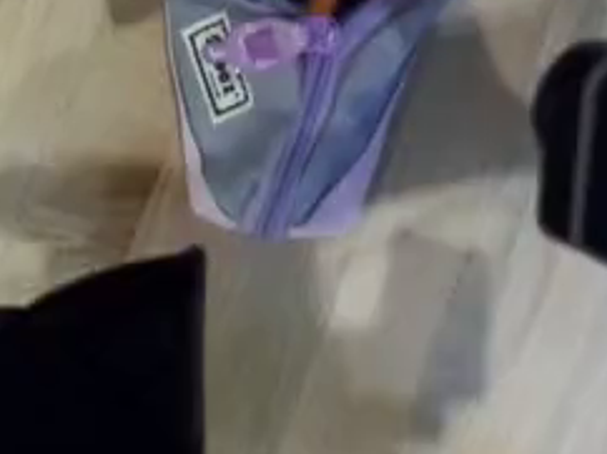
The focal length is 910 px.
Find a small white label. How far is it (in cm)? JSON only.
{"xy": [229, 96], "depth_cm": 34.6}
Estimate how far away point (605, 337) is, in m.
0.402
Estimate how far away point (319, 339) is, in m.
0.394
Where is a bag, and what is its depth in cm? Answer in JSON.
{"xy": [292, 79], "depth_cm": 33.2}
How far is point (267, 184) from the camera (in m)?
0.347
